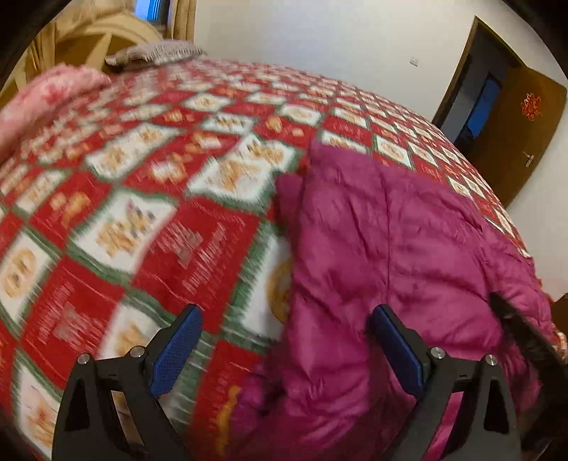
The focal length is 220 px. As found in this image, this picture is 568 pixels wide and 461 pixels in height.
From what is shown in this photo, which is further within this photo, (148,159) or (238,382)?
(148,159)

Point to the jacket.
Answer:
[408, 241]

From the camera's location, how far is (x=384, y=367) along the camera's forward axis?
9.3cm

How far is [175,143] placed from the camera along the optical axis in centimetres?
24.0

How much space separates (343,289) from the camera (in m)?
0.113

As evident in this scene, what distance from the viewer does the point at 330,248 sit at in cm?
12.5

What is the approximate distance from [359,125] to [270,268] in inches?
15.93

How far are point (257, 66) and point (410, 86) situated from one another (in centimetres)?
162.3

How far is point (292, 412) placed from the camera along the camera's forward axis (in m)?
0.075

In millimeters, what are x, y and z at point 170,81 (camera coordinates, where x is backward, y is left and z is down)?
(-463, 359, -504)

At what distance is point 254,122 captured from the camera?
310 millimetres

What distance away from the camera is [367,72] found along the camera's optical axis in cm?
146.2

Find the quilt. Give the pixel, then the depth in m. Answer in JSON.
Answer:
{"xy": [142, 212], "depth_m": 0.159}

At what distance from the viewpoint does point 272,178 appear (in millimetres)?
215

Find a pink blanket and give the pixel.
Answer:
[46,96]

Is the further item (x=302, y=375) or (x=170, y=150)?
(x=170, y=150)

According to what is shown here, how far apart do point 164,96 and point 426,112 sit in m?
2.353

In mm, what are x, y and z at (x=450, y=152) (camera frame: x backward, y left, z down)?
(-554, -574, -320)

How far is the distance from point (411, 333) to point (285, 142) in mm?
271

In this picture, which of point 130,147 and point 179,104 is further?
point 179,104
